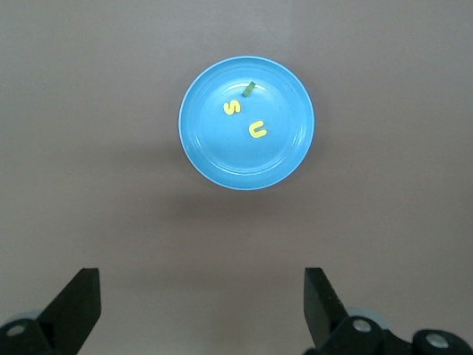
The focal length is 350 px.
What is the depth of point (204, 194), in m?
0.552
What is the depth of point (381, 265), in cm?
57.4
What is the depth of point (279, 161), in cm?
52.9
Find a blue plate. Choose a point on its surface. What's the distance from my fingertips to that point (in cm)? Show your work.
Where the fingertips would meet: pixel (203, 275), depth ≈ 16.4 cm
Blue plate: pixel (231, 151), depth ≈ 53.0 cm
Forward = object depth - fingertip depth = 53.0 - 16.4 = 36.6 cm
Right of the fingertips ≈ 2.0 cm
Down from the fingertips ≈ -5.1 cm
Straight-line distance = √(forward² + right² + down²) = √(36.6² + 2.0² + (-5.1)²) = 37.0 cm
